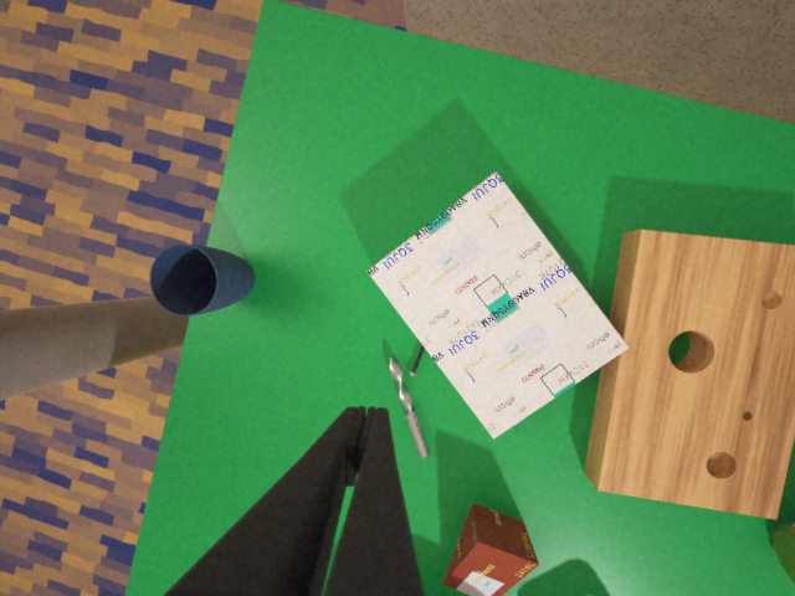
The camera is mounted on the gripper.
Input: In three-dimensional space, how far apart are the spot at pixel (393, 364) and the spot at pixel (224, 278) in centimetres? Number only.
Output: 14.7
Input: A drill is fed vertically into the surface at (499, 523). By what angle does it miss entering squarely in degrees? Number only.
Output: 90
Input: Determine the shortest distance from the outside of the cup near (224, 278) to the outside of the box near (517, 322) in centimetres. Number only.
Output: 10.0
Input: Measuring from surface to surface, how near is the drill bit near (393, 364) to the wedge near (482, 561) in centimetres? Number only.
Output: 5.8
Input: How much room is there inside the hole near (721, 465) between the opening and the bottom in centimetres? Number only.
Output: 0.8
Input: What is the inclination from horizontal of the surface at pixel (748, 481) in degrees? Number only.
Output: 0
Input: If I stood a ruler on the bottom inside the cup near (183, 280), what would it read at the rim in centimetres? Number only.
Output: 6.5
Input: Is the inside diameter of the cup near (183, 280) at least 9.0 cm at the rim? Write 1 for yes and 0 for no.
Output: 0
